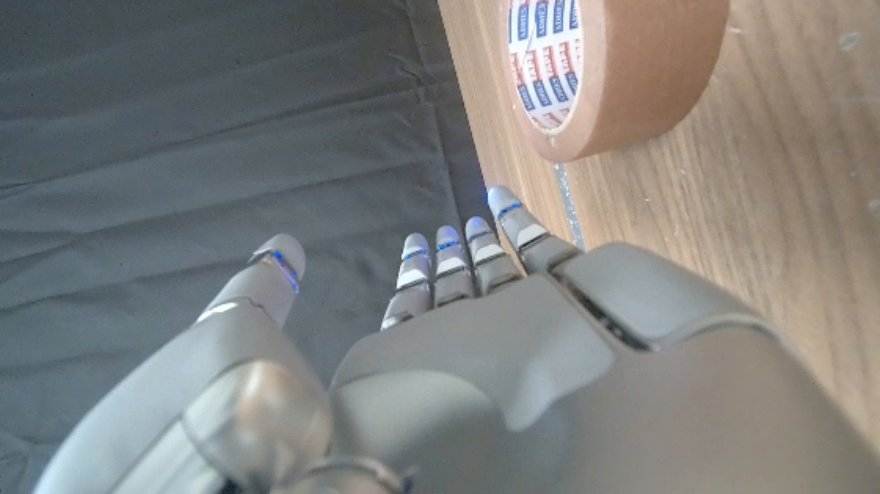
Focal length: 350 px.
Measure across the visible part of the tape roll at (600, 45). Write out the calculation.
Real size ~ 10.5 cm
Edge pixels: (502, 45), (719, 45)
Size in pixels = 719 - 502 = 217 px
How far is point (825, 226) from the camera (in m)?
0.114
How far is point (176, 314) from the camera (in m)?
0.536
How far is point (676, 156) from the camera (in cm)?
16.7
